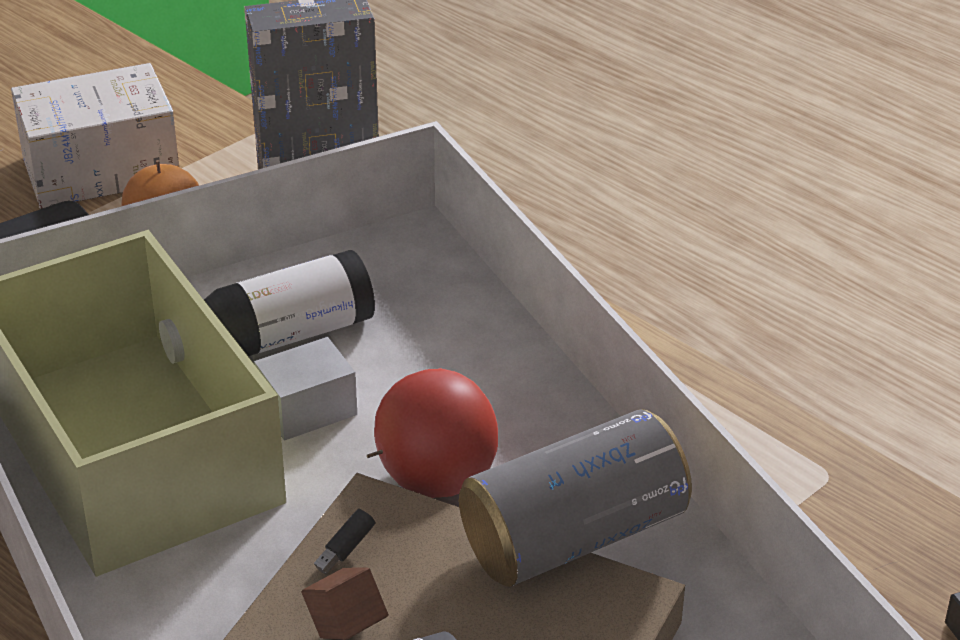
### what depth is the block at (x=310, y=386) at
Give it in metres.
1.22 meters

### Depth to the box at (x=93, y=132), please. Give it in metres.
1.42 meters

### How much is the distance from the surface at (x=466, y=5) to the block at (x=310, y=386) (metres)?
2.51 meters

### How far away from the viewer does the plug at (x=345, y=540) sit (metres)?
1.09 meters

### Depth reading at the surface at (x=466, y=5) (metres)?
3.64 meters

